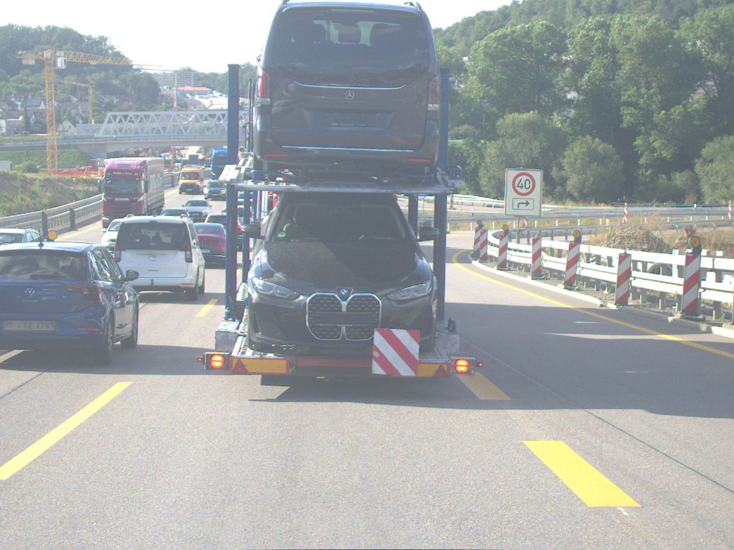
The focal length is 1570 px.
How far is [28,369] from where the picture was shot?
17.8 metres

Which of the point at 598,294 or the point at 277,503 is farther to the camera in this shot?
the point at 598,294

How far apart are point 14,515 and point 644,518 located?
3492 mm

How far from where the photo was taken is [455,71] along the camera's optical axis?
17904mm

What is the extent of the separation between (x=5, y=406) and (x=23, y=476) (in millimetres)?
4252

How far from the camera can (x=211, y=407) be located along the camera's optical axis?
1413 cm

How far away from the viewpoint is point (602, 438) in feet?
40.3

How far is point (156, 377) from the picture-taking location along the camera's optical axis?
55.4ft

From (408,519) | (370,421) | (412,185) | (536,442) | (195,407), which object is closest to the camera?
(408,519)

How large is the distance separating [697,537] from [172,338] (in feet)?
51.4

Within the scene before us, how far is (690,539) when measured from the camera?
26.8 feet

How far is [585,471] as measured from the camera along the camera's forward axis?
10.5 m

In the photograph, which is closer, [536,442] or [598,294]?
[536,442]

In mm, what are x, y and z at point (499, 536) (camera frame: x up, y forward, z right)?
(-1358, 8215, 692)

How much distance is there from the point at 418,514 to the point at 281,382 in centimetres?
793

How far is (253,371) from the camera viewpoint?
574 inches

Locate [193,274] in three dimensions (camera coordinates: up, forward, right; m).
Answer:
(0.01, 32.77, -3.61)

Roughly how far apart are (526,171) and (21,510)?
45.4 m

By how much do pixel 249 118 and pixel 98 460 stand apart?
25.4 ft

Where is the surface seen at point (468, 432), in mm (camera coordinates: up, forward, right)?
(-1256, 12565, 813)

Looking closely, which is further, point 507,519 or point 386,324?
point 386,324

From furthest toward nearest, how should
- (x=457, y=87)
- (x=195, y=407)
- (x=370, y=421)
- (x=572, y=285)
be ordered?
(x=572, y=285)
(x=457, y=87)
(x=195, y=407)
(x=370, y=421)

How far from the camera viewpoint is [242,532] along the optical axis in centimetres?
822
